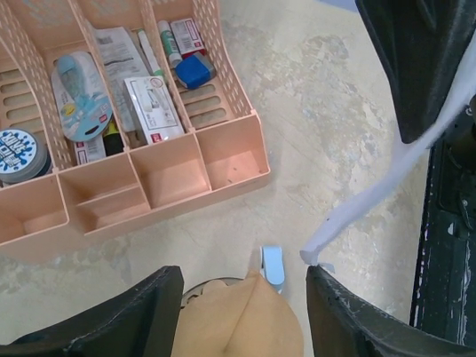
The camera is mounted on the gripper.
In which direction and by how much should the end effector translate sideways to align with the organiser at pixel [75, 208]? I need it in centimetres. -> 20.3cm left
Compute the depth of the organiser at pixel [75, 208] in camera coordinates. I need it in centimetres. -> Roughly 39.4cm
